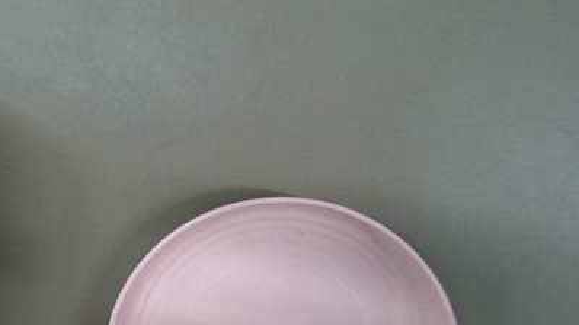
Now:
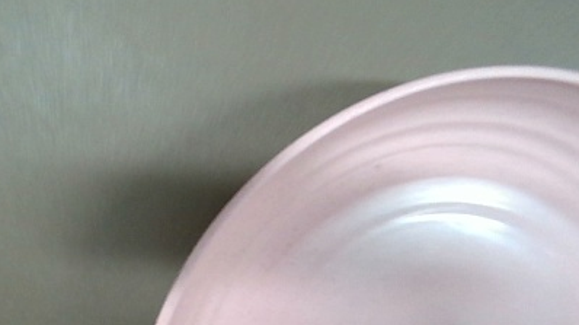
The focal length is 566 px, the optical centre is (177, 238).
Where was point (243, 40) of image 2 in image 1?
[230, 47]
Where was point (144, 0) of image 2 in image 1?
[175, 20]
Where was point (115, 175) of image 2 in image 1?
[149, 119]
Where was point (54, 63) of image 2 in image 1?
[121, 51]
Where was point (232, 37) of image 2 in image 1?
[223, 45]
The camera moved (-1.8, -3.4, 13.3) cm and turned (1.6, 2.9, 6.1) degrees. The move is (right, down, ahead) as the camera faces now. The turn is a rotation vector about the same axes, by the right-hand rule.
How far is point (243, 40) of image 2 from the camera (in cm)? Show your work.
In image 1: (230, 47)
Lens distortion: small
Corrected for the turn = (230, 47) rotated by (-1.6, -2.9, -6.1) degrees = (181, 62)
Parallax in x = 181 - 243 = -62 px
Pixels from centre = 181 - 177 = 4 px
Depth = (focal length × move right - pixels from centre × move ahead) / parallax = (566 × (-1.8) - 4 × 13.3) / (-62) = (-1018.8 - 53.2) / (-62) = -1072 / (-62) = 17.3 cm
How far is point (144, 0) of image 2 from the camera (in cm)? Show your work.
In image 1: (175, 20)
Lens distortion: small
Corrected for the turn = (175, 20) rotated by (-1.6, -2.9, -6.1) degrees = (124, 40)
Parallax in y = 40 - 0 = 40 px
Pixels from centre = 40 - 238 = -198 px
Depth = (focal length × move down - pixels from centre × move ahead) / parallax = (566 × (-3.4) - (-198) × 13.3) / 40 = (-1924.4 - (-2633.4)) / 40 = 709 / 40 = 17.7 cm
